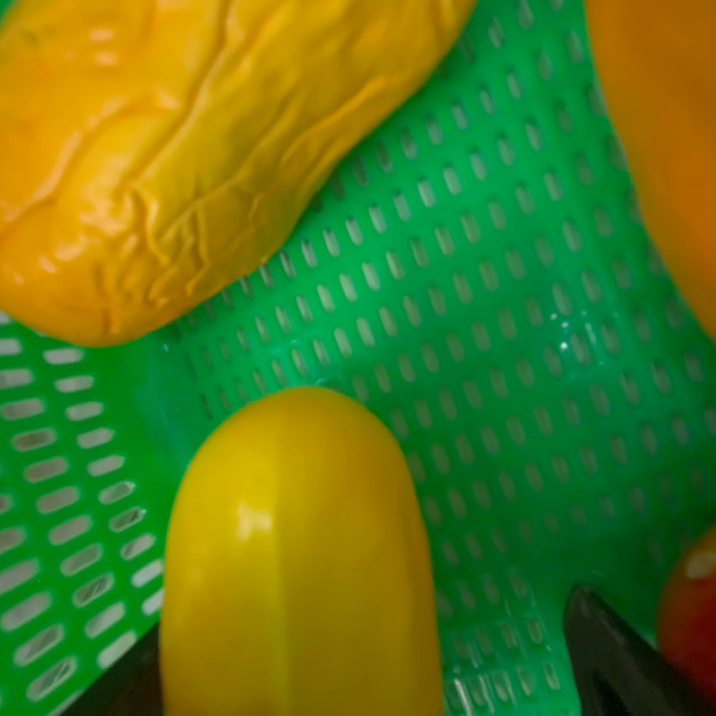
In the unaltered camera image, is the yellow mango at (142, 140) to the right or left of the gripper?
left
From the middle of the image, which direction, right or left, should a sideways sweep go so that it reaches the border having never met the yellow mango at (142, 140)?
right
